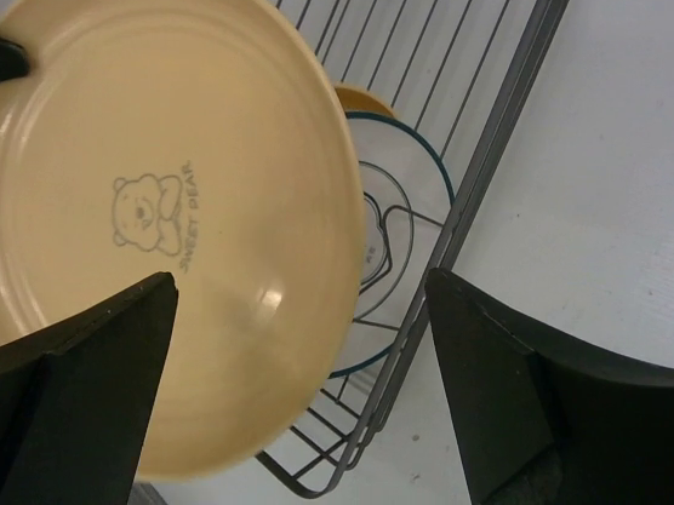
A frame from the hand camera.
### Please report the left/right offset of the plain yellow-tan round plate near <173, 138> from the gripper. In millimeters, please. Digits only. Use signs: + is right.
-53

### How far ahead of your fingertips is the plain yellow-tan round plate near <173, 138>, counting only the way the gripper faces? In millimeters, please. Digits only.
68

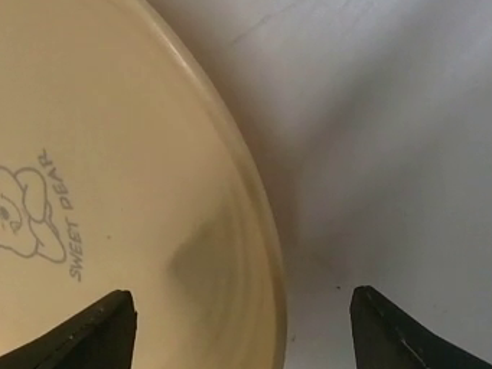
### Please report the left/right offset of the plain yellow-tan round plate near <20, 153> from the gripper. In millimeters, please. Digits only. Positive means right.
-68

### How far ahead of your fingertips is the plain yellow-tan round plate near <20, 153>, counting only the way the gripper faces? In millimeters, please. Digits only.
48

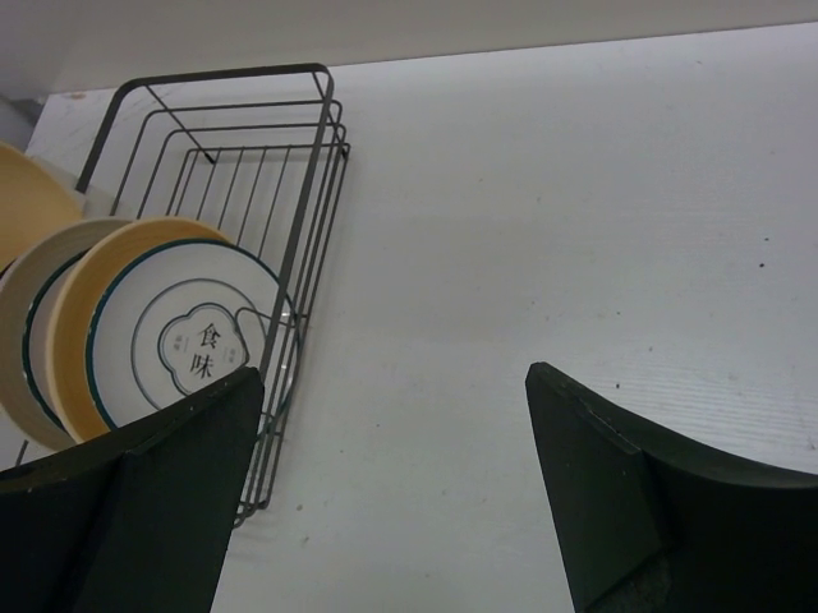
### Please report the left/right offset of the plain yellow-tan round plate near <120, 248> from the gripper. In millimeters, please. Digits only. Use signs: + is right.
-194

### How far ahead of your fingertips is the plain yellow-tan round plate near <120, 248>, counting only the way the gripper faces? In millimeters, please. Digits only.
175

